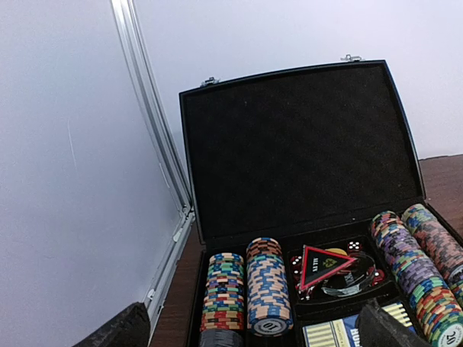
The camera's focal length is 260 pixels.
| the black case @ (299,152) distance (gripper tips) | 24 centimetres |
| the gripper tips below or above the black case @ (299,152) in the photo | below |
